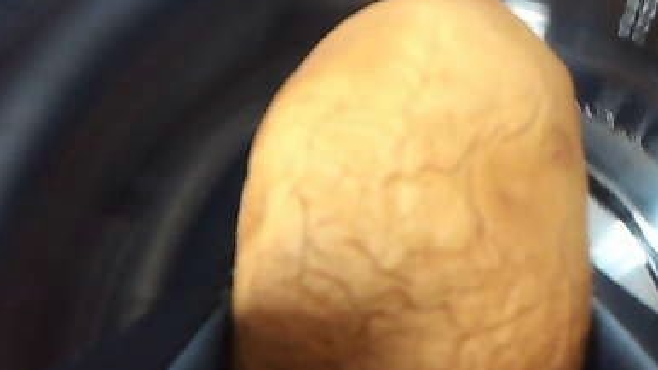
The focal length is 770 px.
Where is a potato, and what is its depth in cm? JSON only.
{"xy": [411, 294], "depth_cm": 8.6}
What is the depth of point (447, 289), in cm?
8.6
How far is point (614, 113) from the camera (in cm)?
19.7
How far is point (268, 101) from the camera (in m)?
0.20
